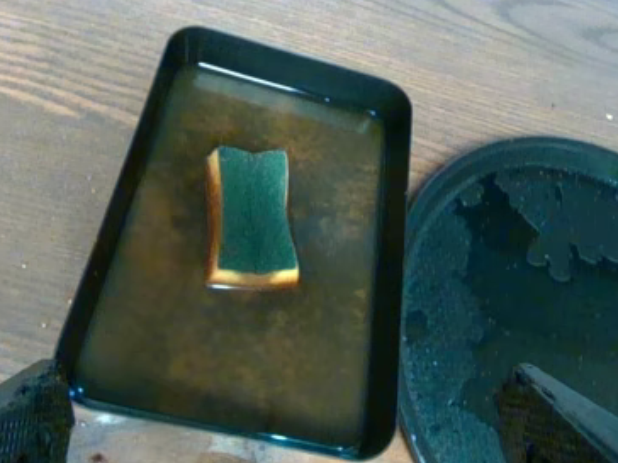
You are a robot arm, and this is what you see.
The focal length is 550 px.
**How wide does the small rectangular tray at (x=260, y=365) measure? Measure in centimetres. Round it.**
19 cm

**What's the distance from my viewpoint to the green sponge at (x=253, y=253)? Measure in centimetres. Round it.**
34 cm

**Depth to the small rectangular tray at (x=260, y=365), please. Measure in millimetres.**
337 mm

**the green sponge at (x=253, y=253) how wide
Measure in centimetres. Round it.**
5 cm

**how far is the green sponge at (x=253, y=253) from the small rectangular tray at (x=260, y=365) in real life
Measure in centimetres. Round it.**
7 cm

